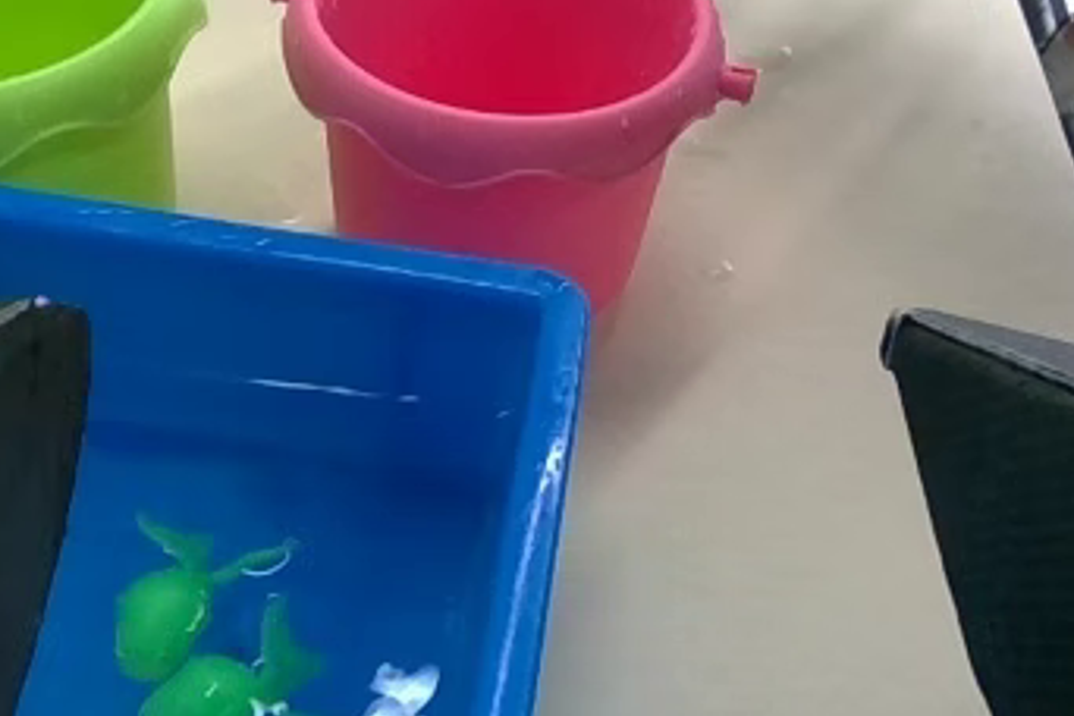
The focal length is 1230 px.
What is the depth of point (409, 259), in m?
0.261
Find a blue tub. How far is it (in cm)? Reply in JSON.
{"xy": [362, 403], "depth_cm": 27.8}
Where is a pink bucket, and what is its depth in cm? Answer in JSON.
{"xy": [504, 58], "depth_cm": 37.3}
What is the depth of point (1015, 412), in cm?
8.2
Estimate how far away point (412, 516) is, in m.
0.287
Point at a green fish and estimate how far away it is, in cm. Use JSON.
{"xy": [161, 613], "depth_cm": 26.2}
